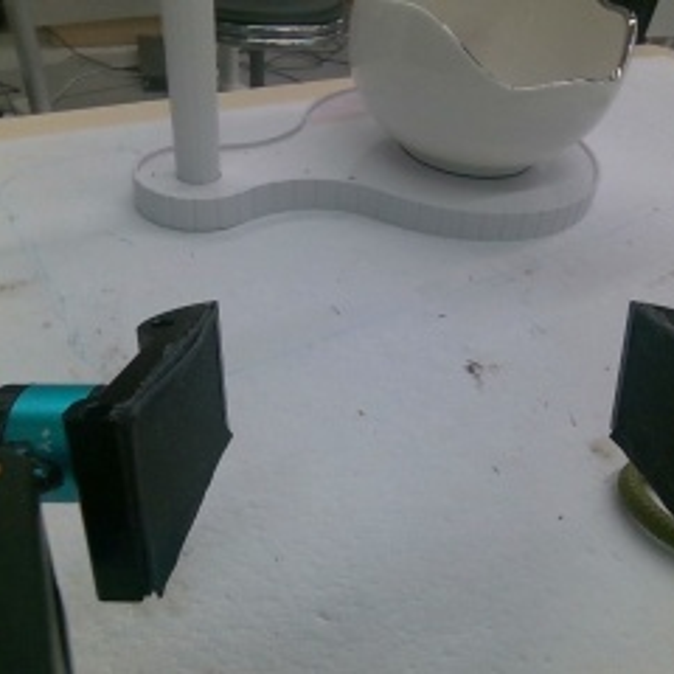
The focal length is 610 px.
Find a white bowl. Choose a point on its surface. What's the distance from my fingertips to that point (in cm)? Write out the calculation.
Where the fingertips would meet: pixel (423, 371), depth ~ 11.2 cm
White bowl: pixel (490, 77), depth ~ 25.1 cm
Forward = object depth - fingertip depth = 25.1 - 11.2 = 13.9 cm
Right of the fingertips ~ 4.1 cm
Down from the fingertips ~ -11.3 cm
Total distance = sqrt(forward**2 + right**2 + down**2) = sqrt(13.9**2 + 4.1**2 + (-11.3)**2) = 18.4 cm
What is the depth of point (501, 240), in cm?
29.4
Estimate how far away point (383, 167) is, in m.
0.309
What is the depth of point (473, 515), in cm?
17.4
